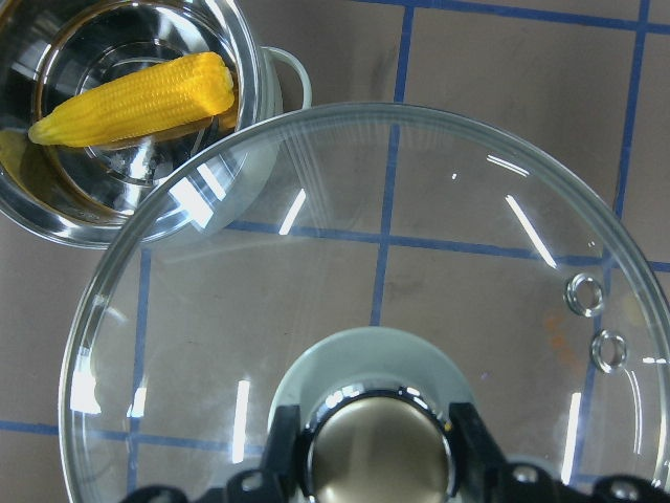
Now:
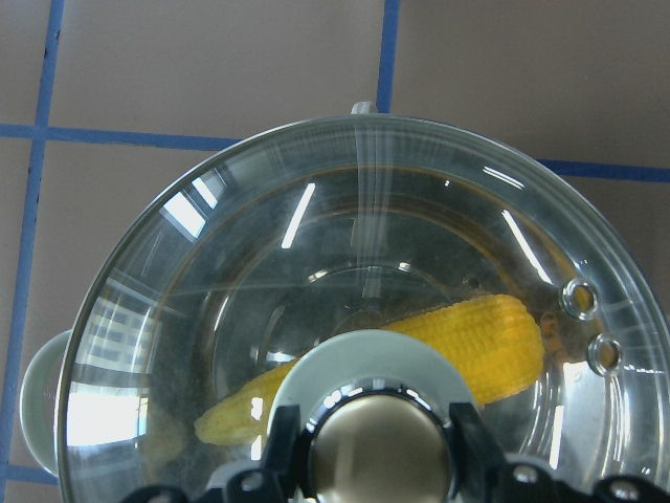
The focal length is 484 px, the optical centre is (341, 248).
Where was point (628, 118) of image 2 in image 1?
out of view
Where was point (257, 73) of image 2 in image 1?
out of view
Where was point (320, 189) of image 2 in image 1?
out of view
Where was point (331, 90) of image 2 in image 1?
out of view
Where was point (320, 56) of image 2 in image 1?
out of view
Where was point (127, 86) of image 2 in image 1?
out of view
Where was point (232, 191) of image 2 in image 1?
out of view
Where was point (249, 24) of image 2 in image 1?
out of view
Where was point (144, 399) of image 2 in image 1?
out of view
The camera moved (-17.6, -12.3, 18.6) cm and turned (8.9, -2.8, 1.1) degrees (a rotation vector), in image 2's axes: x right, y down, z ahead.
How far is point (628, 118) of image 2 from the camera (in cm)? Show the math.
Match in image 1: out of view, so can't triangulate
Estimated depth ~ 32.5 cm
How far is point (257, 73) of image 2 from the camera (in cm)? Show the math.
Match in image 1: out of view, so can't triangulate
Estimated depth ~ 33.8 cm
